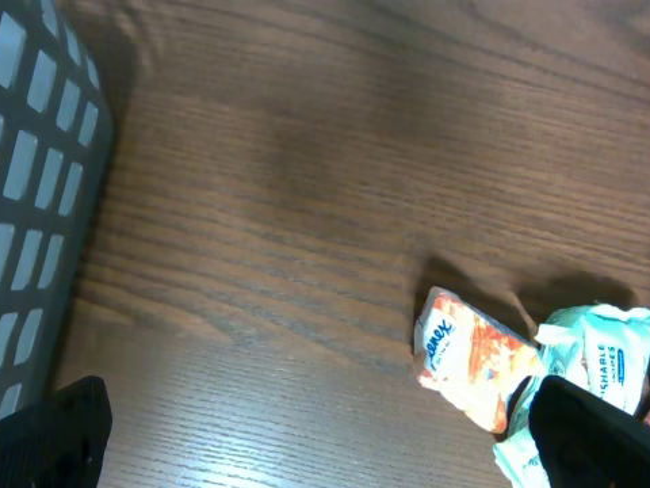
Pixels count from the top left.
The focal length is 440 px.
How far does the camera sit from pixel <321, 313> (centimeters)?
26.2 cm

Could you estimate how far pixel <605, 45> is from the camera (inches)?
11.2 in

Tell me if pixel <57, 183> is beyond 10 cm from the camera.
Yes

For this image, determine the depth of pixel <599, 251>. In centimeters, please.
27.1 cm

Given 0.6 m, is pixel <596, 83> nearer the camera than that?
Yes

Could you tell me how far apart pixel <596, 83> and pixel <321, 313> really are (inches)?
9.0 in

